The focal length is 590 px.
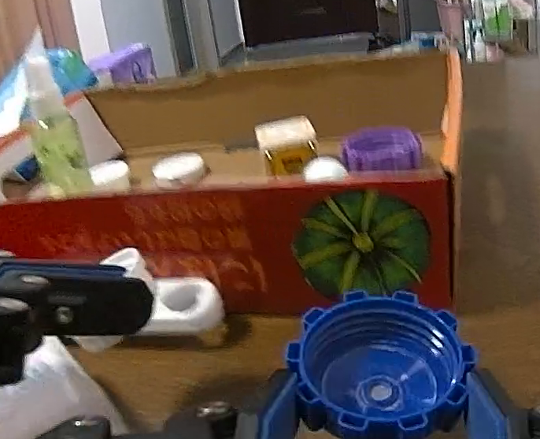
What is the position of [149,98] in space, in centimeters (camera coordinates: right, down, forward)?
(-10.6, -10.4, 49.5)

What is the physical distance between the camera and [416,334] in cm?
15.3

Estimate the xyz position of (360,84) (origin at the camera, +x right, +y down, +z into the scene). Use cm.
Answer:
(6.7, -10.3, 43.7)

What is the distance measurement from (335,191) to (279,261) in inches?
1.77

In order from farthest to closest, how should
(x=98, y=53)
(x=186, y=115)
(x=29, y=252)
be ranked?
1. (x=98, y=53)
2. (x=186, y=115)
3. (x=29, y=252)

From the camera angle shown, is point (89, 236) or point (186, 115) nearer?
point (89, 236)

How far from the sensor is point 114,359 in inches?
10.77

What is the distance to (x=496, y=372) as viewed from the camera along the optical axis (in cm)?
21.5

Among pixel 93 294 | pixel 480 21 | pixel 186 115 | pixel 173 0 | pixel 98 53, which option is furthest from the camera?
pixel 173 0

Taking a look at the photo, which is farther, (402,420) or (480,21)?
(480,21)

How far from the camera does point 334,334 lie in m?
0.15

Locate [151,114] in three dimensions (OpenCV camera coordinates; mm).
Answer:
(-105, -90, 500)

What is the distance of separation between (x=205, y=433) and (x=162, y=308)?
0.18 meters

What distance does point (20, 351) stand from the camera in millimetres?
125

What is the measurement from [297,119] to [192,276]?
0.22m

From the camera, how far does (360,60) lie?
1.411 feet

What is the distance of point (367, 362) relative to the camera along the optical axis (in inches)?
6.04

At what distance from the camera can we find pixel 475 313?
0.25 metres

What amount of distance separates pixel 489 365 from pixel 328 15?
484.3 centimetres

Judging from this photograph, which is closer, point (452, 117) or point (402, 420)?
point (402, 420)

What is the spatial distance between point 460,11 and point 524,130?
2.17m

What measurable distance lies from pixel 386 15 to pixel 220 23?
1319 mm

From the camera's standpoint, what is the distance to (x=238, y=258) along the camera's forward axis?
26.5 centimetres
